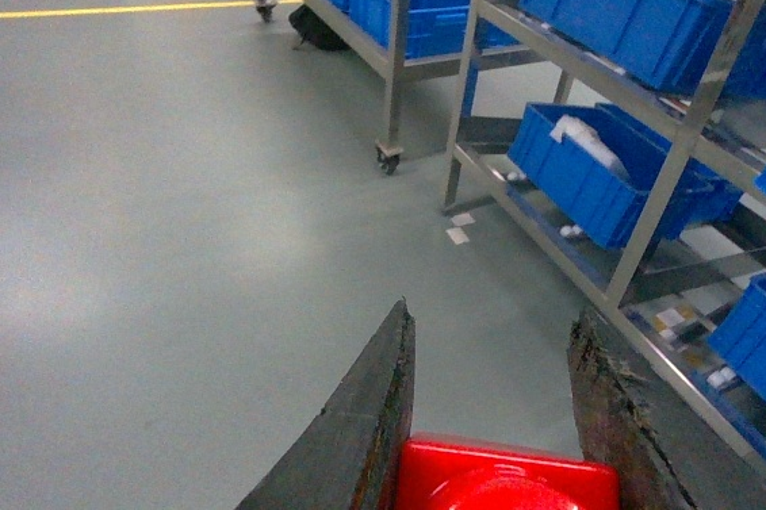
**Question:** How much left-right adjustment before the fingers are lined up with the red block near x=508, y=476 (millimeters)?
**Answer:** Right by 1mm.

